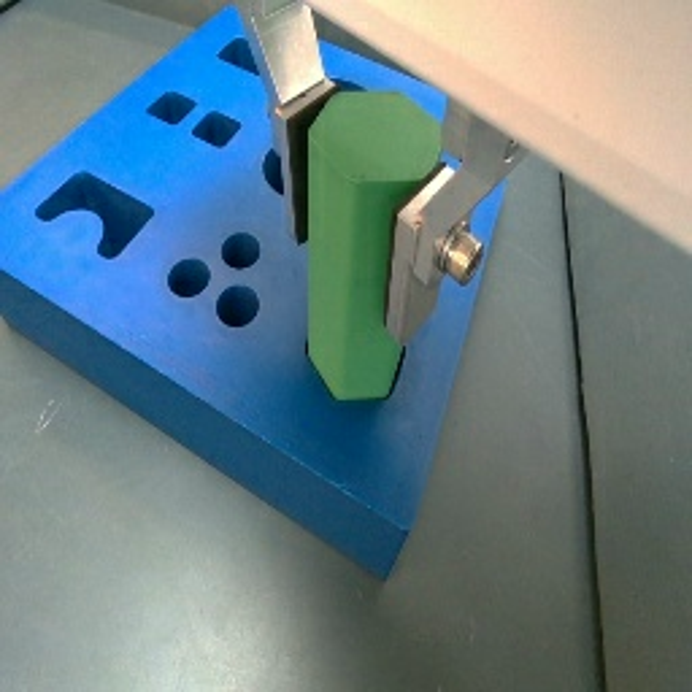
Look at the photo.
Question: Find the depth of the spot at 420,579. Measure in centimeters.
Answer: 18.8 cm

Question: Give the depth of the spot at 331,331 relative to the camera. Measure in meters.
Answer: 0.146 m

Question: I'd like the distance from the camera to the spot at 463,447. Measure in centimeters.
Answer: 22.1 cm

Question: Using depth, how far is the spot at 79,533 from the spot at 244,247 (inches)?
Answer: 4.8 in

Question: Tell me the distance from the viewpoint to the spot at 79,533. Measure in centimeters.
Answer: 18.4 cm

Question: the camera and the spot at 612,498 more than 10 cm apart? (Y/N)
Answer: Y

